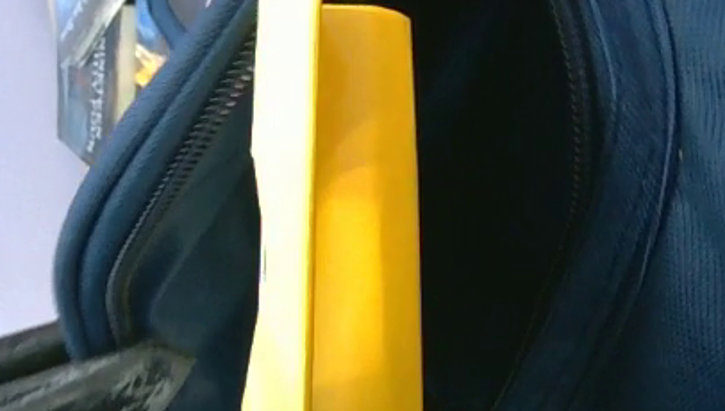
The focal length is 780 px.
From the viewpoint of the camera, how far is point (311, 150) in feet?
0.271

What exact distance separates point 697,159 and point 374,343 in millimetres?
75

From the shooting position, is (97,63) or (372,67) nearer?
(372,67)

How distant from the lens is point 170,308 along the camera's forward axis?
0.163 meters

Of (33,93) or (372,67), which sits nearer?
(372,67)

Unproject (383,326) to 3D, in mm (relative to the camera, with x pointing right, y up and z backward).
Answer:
(2, -13, -83)

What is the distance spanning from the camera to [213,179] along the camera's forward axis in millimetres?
133

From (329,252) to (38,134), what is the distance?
856 millimetres

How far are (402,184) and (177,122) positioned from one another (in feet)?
0.169

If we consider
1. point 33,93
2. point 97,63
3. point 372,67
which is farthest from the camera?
point 33,93

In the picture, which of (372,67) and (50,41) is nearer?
(372,67)

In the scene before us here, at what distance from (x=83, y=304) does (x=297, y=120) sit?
0.089 meters

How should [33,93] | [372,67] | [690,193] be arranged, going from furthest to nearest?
[33,93]
[690,193]
[372,67]

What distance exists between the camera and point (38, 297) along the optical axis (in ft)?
2.650

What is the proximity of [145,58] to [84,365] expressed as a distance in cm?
49.6

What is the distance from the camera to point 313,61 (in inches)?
3.33

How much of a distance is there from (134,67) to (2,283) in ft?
1.022

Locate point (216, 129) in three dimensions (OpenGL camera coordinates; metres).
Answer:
(-0.023, 0.012, -0.125)

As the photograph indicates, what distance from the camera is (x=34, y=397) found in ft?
0.501

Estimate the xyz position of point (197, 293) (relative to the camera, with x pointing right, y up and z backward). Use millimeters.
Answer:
(-34, -18, -162)

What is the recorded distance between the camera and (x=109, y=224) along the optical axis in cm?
13.9

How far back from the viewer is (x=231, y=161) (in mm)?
131

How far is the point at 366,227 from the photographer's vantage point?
85 mm
